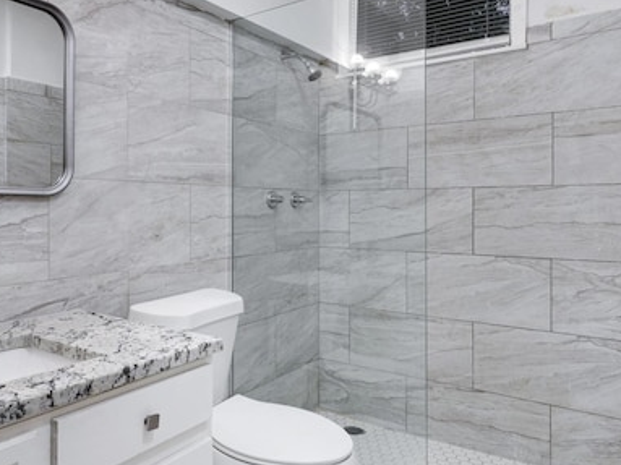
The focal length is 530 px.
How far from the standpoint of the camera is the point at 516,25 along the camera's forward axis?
103 inches

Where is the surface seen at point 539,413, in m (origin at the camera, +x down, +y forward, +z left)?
(0.83, 2.64, -1.03)

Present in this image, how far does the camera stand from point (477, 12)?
107 inches

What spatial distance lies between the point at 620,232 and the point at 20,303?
2410 mm

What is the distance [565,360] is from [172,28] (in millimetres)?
2261

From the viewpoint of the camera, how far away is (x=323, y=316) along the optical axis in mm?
2441

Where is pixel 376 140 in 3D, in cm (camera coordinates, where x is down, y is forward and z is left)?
(-38, 219, -26)

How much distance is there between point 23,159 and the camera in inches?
58.4

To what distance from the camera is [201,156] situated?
7.34 ft

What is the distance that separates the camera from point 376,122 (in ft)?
7.20

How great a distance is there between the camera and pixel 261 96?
94.7 inches

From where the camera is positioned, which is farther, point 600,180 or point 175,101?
point 600,180

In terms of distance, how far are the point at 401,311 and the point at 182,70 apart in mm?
1345

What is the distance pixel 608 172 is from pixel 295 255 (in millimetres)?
1399

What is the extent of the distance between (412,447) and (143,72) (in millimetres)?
1815

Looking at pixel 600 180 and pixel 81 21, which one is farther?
pixel 600 180

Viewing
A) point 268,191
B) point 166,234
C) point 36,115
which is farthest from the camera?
point 268,191

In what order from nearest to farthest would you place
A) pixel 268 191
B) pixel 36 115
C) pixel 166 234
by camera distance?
pixel 36 115 → pixel 166 234 → pixel 268 191

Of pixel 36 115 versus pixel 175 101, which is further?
pixel 175 101

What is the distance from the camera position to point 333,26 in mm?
2265

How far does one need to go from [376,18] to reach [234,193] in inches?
38.4

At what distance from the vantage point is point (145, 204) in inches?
76.1

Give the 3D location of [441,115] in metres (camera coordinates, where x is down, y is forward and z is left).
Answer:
(-0.61, 2.81, -0.66)
